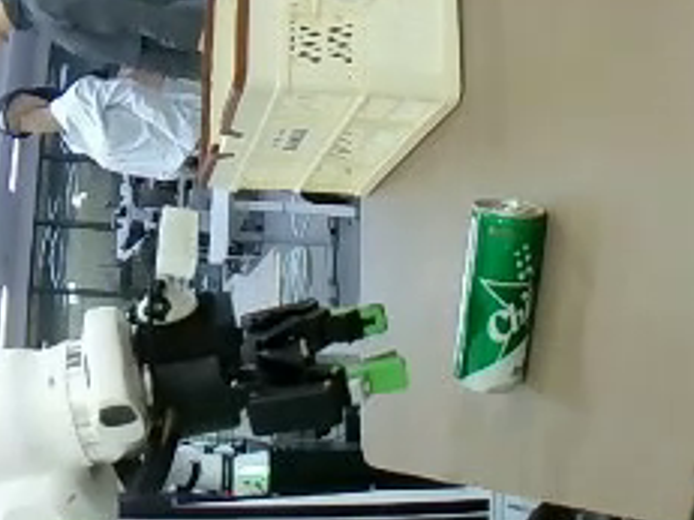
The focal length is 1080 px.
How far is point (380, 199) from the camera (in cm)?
124.6
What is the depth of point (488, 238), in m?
0.771
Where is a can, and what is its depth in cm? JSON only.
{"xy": [500, 296], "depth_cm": 77.4}
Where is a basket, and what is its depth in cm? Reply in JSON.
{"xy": [347, 19], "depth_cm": 94.1}
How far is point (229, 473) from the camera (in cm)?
319.7
